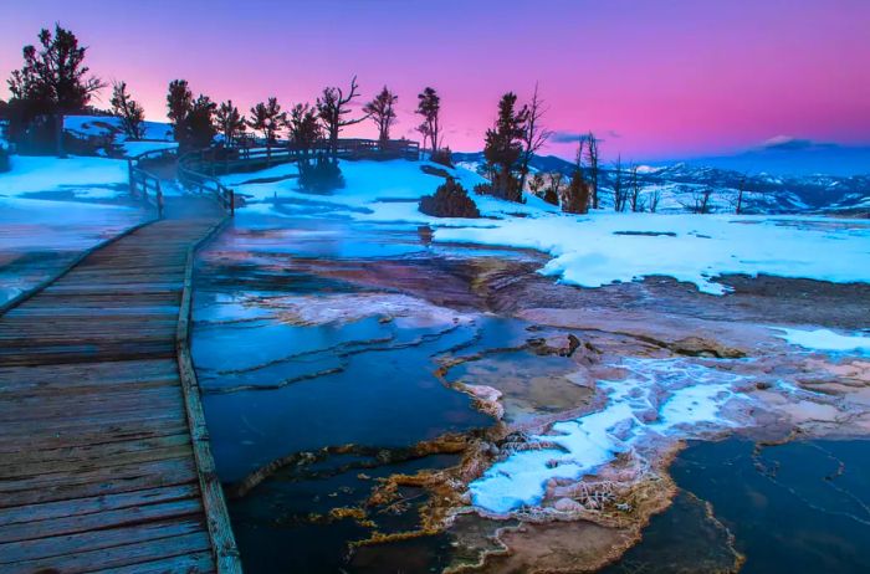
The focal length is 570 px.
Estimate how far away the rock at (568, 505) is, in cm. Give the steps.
Endpoints: (554, 505), (583, 506)
True size ≈ 19.2 cm
Size in the image = √((583 − 554)² + (506 − 505)²) = 29 px
Distance = focal length × true size / size in the image = 570 × 19.2 / 29 = 377.4 cm
